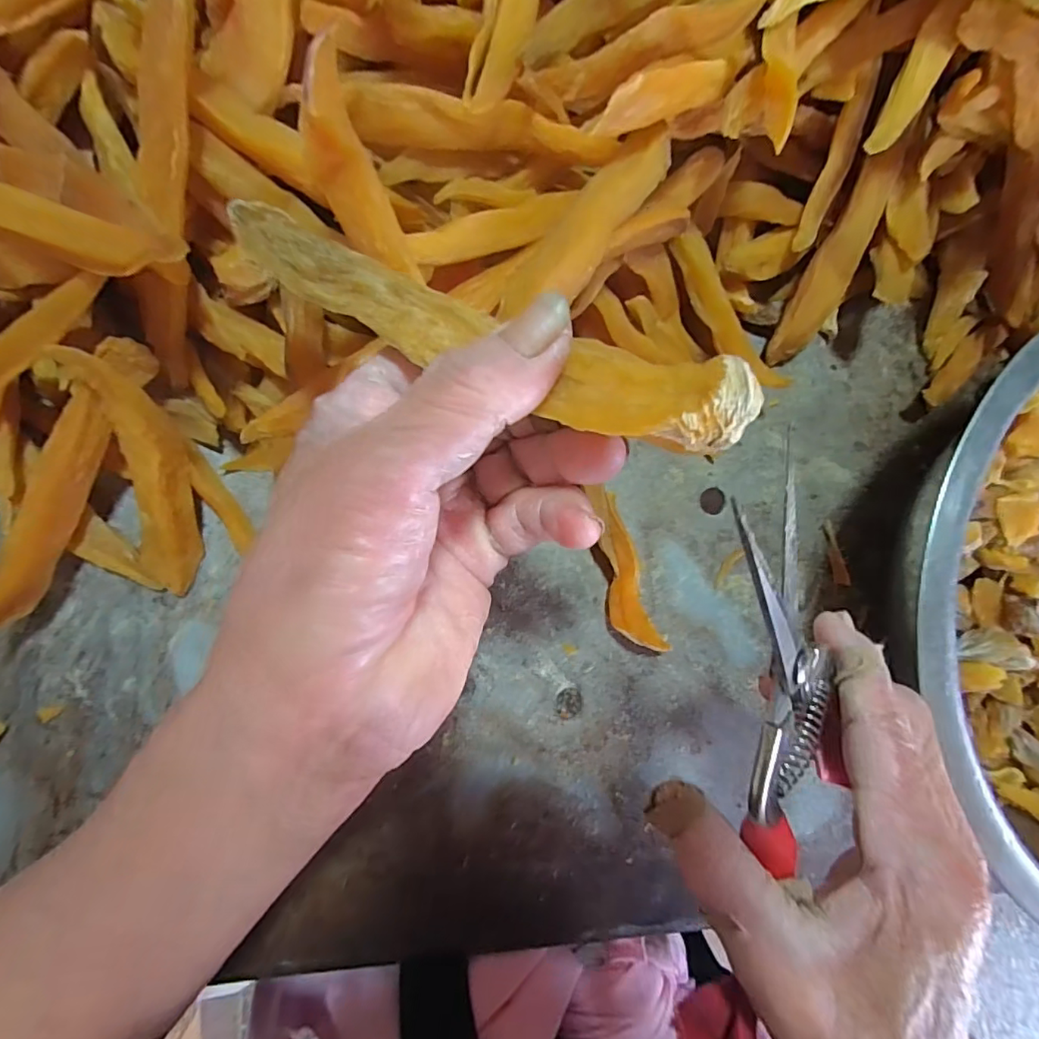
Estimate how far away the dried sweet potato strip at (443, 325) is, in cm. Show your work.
Edge pixels: (237, 241), (759, 411)
Real size ≈ 13.3 cm
Size in pixels = √((759 − 237)² + (411 − 241)²) = 549 px
Focal length ≈ 540 px
Distance = focal length × real size ÷ size in pixels = 540 × 13.3 ÷ 549 = 13.1 cm
